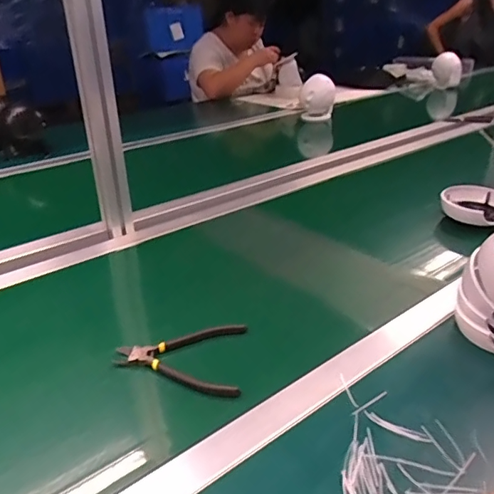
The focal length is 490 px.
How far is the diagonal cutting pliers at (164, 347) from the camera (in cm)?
53.6
